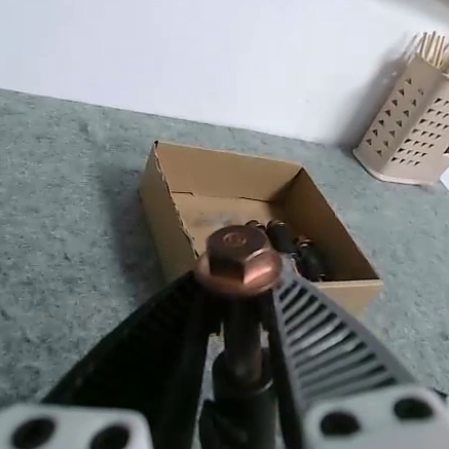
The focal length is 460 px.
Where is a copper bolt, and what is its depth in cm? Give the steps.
Location: (239, 264)
Edge pixels: (198, 260), (281, 260)
Size in pixels = 281 - 198 = 83 px
Real size ≈ 2.1 cm
Depth = focal length × real size / size in pixels = 460 × 2.1 / 83 = 11.6 cm
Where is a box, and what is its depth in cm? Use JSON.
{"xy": [196, 191], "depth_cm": 42.1}
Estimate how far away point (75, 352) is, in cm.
26.1
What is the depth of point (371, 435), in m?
0.070
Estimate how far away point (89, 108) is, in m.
0.462
